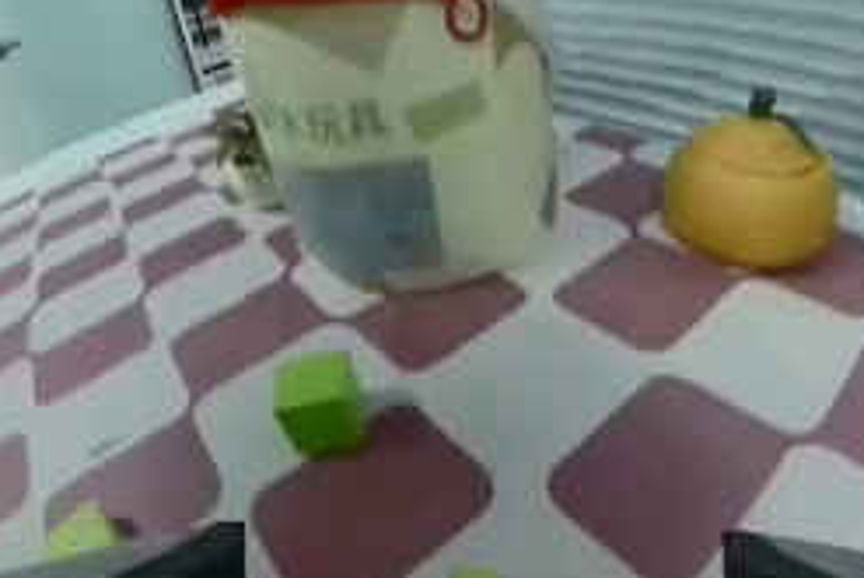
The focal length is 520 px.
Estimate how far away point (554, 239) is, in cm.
32.6
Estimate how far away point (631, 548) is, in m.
0.165
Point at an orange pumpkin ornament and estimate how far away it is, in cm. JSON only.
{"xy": [760, 190], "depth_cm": 24.7}
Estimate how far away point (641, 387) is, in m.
0.223
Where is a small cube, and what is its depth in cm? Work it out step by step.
Position in the image: (316, 404)
Edge pixels: (320, 352), (320, 457)
Size in the image = 457 - 352 = 105 px
Actual size ~ 4.4 cm
Depth = focal length * actual size / size in the image = 520 * 4.4 / 105 = 21.8 cm
